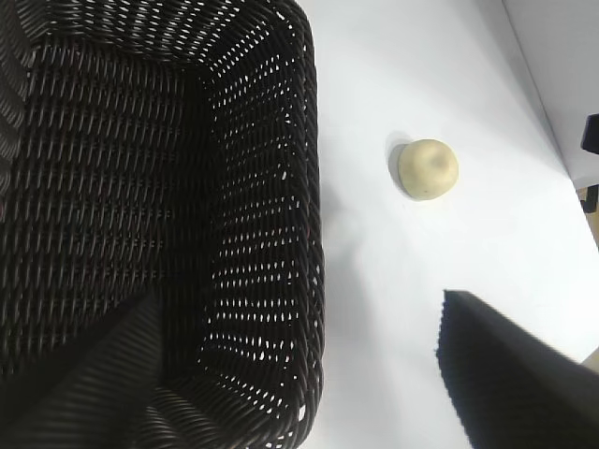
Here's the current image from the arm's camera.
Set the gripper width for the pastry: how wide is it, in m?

0.079 m.

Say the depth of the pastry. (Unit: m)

0.612 m.

